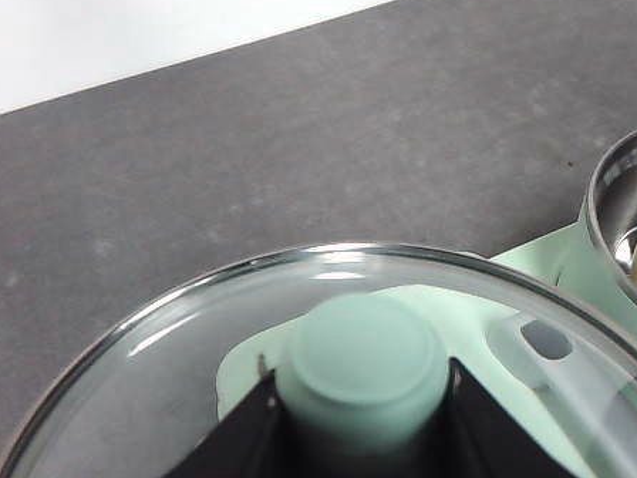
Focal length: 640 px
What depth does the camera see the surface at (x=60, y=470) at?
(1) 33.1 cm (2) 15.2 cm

(2) 15.2 cm

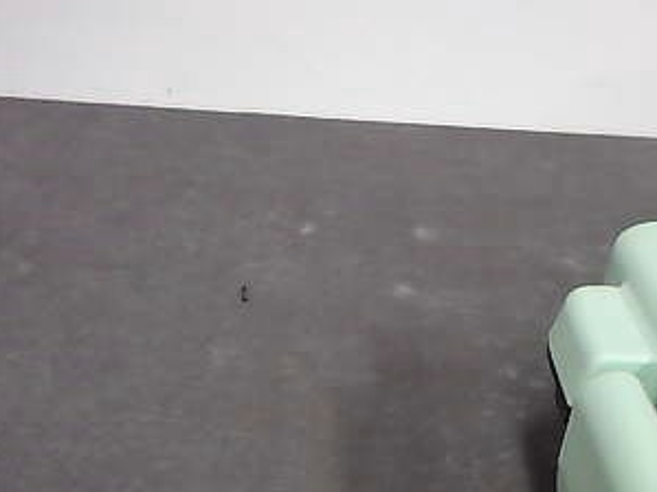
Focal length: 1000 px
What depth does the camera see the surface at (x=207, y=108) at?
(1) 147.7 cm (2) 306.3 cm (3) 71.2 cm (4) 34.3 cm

(3) 71.2 cm

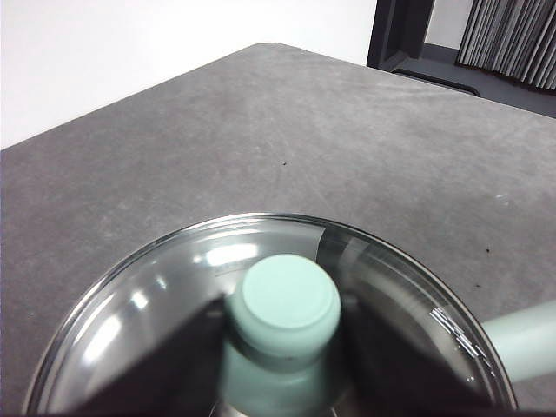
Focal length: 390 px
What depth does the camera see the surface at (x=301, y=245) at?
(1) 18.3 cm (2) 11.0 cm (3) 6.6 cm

(1) 18.3 cm

